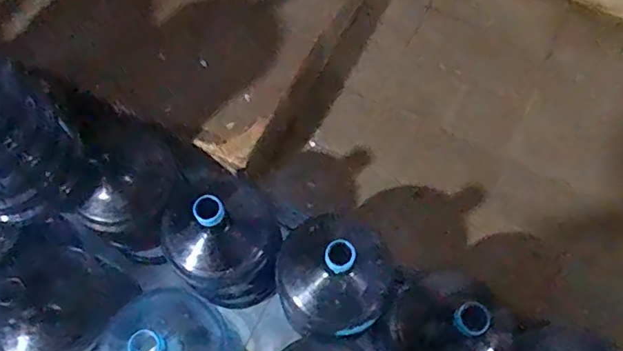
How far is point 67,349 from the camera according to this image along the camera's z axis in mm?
1047

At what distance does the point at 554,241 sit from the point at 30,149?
3.973 feet

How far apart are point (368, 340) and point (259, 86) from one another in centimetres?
68.2

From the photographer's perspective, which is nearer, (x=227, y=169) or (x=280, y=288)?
(x=280, y=288)

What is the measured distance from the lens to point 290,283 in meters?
1.090

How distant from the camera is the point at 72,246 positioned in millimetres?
1159

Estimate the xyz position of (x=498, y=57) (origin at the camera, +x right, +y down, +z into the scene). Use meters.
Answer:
(0.563, -0.355, 1.530)

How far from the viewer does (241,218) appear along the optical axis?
3.696ft

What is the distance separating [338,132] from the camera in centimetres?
141.2

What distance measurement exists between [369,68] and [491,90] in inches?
14.20

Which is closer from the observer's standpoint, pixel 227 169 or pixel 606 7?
pixel 227 169

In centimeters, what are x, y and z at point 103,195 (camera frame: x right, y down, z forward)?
(-45.7, 4.4, 110.9)

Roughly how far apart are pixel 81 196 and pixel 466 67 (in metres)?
1.114

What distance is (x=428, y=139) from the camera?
1446mm

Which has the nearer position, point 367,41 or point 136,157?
point 136,157

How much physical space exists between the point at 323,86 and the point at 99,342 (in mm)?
844

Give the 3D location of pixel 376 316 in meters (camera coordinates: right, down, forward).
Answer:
(0.134, 0.292, 1.050)

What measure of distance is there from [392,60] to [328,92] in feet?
0.791

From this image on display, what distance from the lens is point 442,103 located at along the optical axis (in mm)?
1479

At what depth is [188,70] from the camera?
4.091ft

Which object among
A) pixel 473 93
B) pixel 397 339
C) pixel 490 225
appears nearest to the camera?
pixel 397 339

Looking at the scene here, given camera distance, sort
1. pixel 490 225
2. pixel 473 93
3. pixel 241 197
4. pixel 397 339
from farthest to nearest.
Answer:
pixel 473 93 > pixel 490 225 > pixel 241 197 > pixel 397 339

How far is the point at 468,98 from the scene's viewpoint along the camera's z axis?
1.464 m
